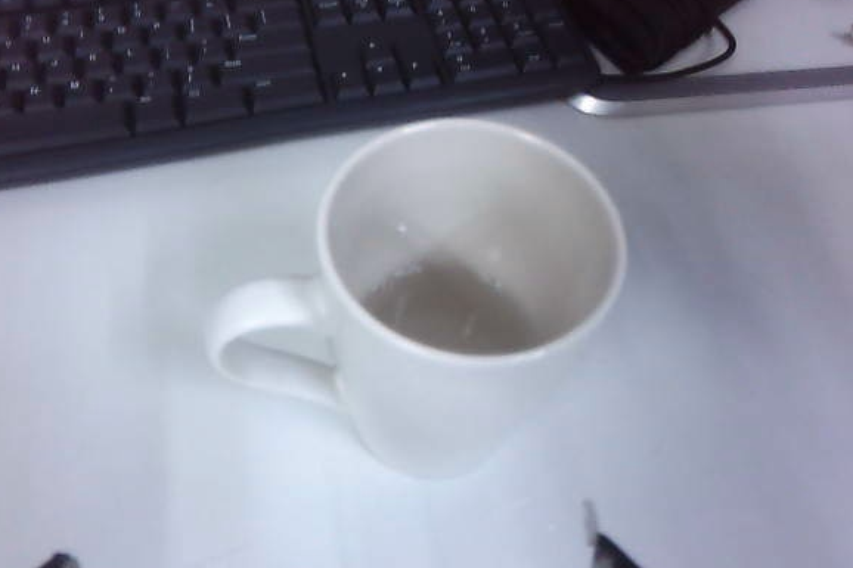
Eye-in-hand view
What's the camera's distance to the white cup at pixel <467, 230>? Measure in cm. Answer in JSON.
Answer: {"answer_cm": 23.8}
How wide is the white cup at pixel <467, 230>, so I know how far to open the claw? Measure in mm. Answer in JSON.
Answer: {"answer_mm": 79}
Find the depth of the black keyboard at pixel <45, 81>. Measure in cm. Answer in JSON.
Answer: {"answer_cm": 34.2}
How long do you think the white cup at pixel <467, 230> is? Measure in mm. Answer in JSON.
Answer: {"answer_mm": 114}
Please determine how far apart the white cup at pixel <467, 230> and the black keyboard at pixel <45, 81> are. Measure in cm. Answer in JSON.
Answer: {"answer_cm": 24.4}
